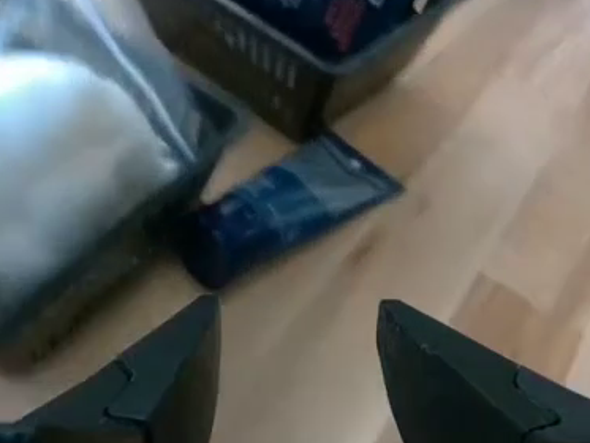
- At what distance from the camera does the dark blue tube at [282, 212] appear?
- 18.2 cm.
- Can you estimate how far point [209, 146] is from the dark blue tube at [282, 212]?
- 3.9 cm.
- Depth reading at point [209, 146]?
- 15.7 cm.
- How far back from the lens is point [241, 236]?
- 17.0 cm.
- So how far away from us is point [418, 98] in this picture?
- 27.3 cm.
